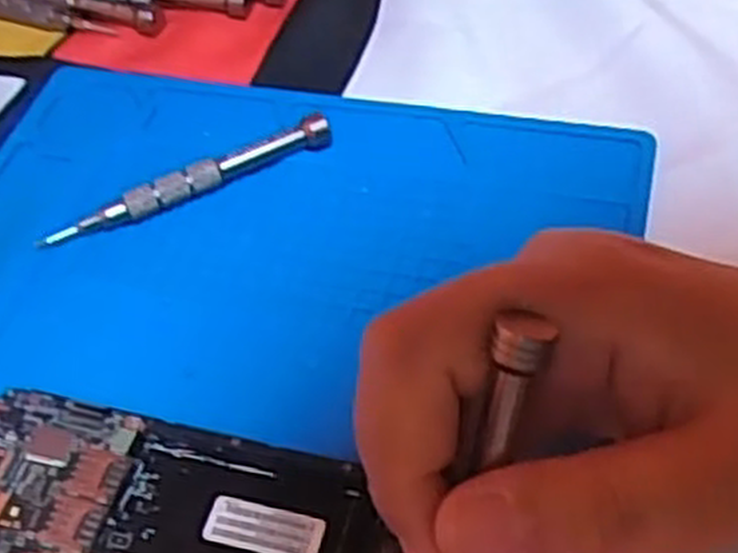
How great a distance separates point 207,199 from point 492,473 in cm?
18.5

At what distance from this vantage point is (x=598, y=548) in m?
0.183

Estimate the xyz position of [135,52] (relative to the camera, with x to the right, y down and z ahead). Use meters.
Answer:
(-0.093, -0.089, 0.405)

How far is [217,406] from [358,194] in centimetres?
9.5

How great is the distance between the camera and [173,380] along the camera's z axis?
11.63 inches

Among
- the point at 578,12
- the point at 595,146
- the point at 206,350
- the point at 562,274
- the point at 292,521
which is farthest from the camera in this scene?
the point at 578,12

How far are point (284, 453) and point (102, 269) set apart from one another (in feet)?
0.309

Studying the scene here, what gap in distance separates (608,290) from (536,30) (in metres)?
0.222

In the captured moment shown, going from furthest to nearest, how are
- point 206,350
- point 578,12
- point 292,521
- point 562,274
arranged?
point 578,12, point 206,350, point 292,521, point 562,274

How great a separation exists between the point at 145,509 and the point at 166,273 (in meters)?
0.084

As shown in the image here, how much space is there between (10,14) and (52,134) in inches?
3.23

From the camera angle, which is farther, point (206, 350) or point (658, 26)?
point (658, 26)

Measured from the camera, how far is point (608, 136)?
349 millimetres

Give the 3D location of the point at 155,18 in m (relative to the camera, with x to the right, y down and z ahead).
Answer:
(-0.086, -0.104, 0.410)

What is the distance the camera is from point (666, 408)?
0.198 metres

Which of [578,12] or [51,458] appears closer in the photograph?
[51,458]

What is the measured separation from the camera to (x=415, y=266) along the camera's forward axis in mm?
321

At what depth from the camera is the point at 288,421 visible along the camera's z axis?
284 mm

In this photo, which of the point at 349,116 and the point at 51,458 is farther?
the point at 349,116

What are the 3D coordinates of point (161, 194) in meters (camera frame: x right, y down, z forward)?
(-0.069, -0.027, 0.339)

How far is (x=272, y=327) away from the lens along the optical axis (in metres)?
0.308

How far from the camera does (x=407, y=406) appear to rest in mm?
183

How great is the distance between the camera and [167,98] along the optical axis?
383mm
